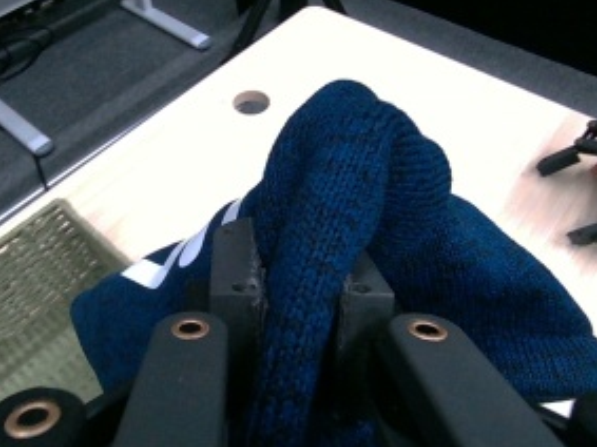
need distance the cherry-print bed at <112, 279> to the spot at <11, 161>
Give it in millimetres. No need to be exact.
not in frame
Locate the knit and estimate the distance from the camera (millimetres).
<319, 216>, 87 mm
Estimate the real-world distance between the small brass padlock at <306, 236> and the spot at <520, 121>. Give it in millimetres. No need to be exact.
not visible
